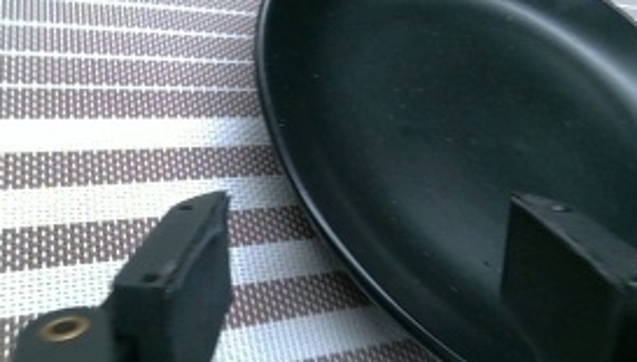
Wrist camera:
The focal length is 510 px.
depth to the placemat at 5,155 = 13 centimetres
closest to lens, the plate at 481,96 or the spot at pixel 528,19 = The plate at 481,96
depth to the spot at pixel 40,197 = 13 centimetres
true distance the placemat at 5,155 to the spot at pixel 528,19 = 22 centimetres
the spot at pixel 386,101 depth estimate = 18 centimetres
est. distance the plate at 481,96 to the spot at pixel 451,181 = 5 centimetres
